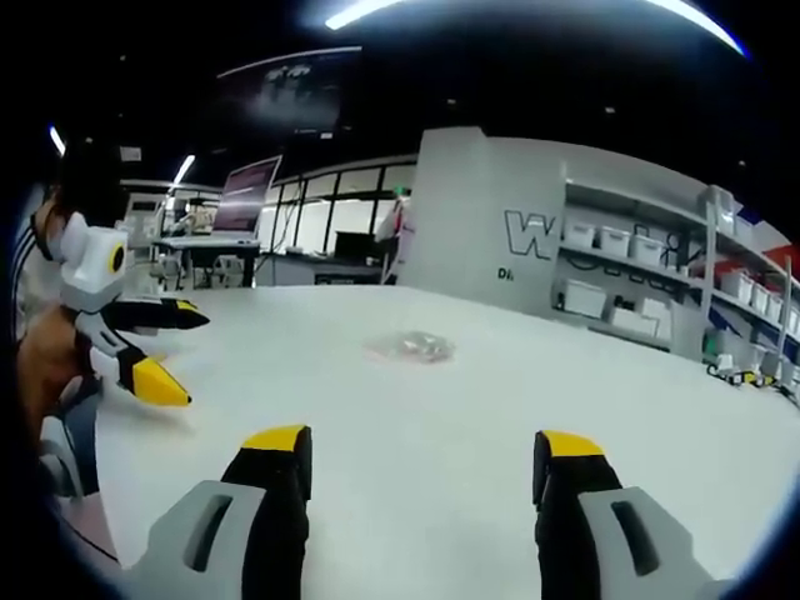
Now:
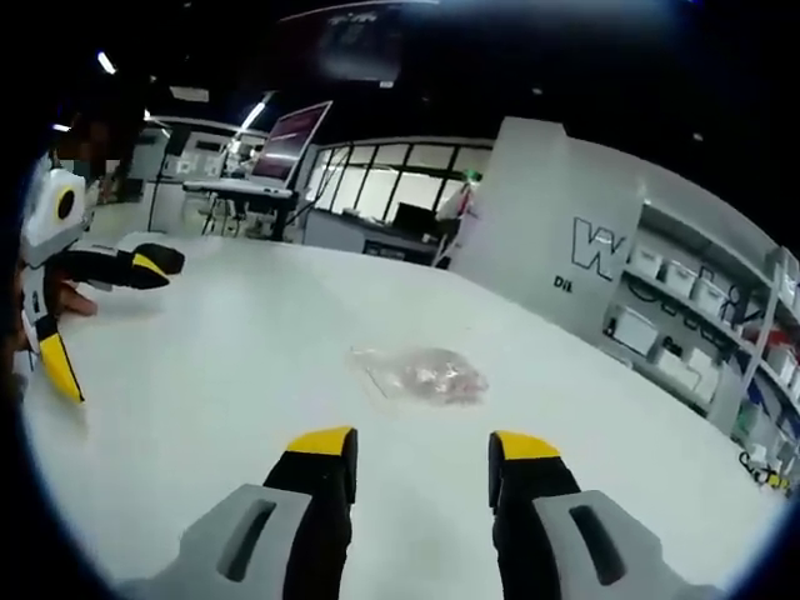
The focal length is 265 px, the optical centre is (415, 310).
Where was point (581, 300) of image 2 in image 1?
[525, 284]
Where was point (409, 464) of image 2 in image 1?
[419, 391]
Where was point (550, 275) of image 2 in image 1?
[493, 269]
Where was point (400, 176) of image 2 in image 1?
[333, 206]
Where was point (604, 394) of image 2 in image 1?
[552, 346]
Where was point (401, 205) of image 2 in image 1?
[339, 234]
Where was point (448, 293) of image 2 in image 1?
[405, 302]
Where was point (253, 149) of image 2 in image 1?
[187, 203]
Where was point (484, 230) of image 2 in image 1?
[421, 242]
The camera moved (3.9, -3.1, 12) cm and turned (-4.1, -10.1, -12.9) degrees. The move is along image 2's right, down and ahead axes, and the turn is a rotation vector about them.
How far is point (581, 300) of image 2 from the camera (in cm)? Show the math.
Match in image 1: (525, 284)
Lens distortion: too large to triangulate
Depth by eye ≈ 222.9 cm
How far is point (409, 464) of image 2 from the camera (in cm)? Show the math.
Match in image 1: (419, 391)
Lens distortion: too large to triangulate
Depth by eye ≈ 15.5 cm
